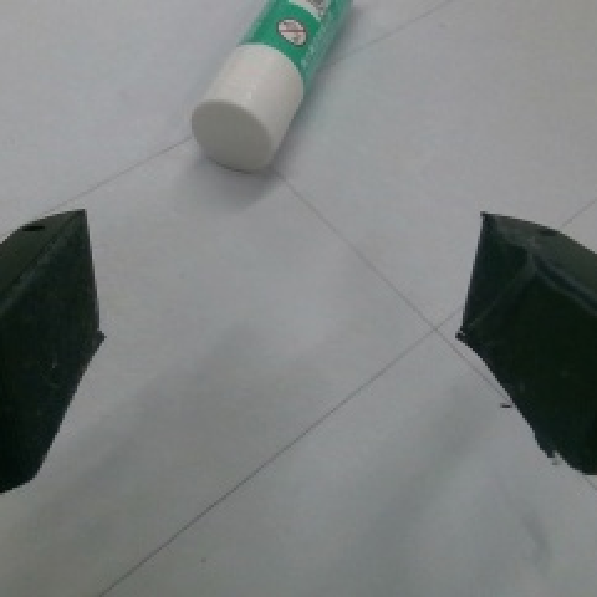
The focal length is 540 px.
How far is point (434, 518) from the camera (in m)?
0.12
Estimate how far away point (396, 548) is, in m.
0.11
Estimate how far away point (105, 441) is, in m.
0.12
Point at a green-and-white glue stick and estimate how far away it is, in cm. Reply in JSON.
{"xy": [267, 83], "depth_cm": 14.9}
